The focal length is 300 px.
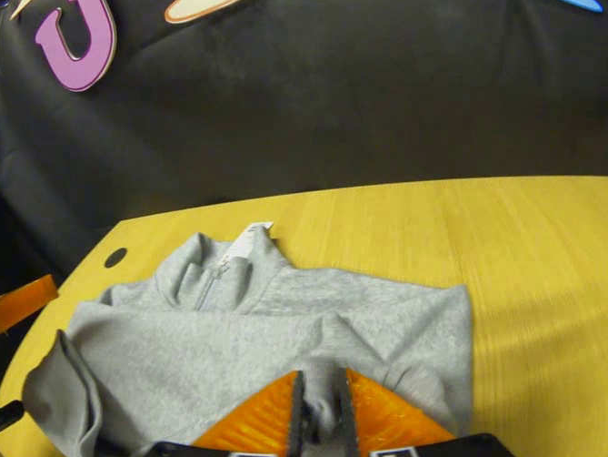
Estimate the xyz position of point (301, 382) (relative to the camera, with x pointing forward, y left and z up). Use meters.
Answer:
(0.119, 0.002, -0.081)

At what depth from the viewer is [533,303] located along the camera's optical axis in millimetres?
184

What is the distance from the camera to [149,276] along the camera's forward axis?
389mm

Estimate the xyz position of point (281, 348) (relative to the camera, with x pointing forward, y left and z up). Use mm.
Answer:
(204, 18, -103)

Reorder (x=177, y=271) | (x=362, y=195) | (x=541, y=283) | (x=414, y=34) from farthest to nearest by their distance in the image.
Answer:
(x=362, y=195) > (x=177, y=271) > (x=414, y=34) > (x=541, y=283)

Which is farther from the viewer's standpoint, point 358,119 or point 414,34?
point 358,119

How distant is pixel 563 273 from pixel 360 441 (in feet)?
0.870

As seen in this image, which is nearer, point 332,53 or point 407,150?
point 332,53

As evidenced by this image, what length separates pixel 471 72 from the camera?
0.260m

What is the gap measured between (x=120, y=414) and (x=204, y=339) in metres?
0.118

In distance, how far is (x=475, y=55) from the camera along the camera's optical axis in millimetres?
241

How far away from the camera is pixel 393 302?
0.727ft

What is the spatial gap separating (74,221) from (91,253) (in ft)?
0.653

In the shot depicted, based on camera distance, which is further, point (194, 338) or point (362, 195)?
point (362, 195)

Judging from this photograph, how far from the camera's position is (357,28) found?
258 mm

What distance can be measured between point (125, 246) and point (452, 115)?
0.605 metres

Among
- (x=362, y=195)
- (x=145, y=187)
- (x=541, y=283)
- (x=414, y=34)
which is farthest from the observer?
(x=145, y=187)

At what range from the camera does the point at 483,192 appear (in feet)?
1.094

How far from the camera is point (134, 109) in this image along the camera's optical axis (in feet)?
1.244

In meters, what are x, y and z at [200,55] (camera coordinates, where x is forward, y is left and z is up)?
(0.311, 0.143, 0.267)

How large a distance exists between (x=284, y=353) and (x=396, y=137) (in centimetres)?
31.4

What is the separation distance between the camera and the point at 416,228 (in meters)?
0.313

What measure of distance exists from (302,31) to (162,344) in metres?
0.411
